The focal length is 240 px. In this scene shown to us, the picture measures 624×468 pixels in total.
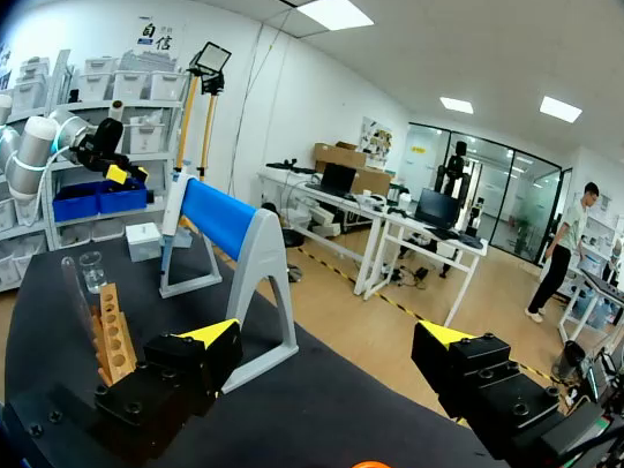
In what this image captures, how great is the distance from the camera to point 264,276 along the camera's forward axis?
0.949ft

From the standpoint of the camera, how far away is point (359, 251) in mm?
2975

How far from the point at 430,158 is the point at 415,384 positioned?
528.0 centimetres

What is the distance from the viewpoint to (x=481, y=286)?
244.6cm

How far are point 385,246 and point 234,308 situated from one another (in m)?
1.678

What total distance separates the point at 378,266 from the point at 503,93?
311.0 centimetres

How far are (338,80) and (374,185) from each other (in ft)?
5.819

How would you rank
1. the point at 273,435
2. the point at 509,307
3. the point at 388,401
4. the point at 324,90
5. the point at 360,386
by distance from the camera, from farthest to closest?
the point at 324,90, the point at 509,307, the point at 360,386, the point at 388,401, the point at 273,435

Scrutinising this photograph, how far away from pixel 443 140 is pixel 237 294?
5974 millimetres

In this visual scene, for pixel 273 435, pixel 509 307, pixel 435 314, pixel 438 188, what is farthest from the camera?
pixel 438 188

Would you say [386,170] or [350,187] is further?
[386,170]

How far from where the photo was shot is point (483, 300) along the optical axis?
2133mm

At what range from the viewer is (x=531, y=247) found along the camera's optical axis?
12.035 ft

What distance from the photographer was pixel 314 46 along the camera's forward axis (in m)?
2.668

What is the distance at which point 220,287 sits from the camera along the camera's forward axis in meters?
0.557

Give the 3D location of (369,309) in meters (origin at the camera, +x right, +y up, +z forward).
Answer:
(0.457, -0.606, 1.849)

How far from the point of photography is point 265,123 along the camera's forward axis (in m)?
2.737

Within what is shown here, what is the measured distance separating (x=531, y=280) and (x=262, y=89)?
4930 mm

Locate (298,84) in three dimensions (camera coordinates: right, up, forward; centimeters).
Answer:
(-21.5, 198.2, 279.9)

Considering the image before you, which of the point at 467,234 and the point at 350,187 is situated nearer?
the point at 467,234

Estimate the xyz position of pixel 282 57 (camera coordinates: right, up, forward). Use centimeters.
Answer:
(-41.6, 220.9, 244.3)

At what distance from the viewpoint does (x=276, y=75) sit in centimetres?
252.1

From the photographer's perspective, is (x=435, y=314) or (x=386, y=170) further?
(x=386, y=170)
